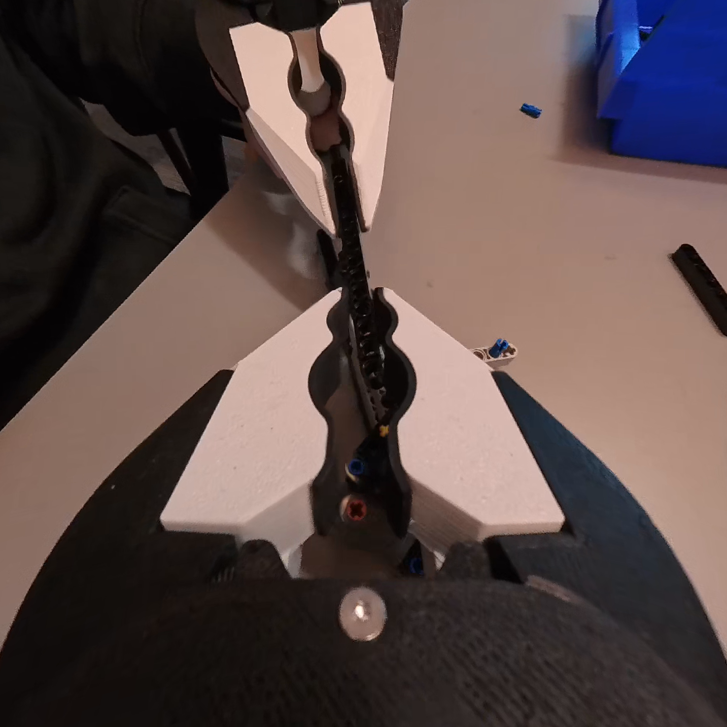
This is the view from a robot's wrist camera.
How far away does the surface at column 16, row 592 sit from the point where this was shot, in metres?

It's roughly 0.167m from the lens.

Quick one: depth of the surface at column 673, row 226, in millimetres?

Close to 234mm.

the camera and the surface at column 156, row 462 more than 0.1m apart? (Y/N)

N.

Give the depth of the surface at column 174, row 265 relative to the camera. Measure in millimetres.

The depth is 241mm.

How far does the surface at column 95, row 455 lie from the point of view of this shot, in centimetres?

About 19.0cm.

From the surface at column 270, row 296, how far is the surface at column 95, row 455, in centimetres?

Just about 11.2cm.

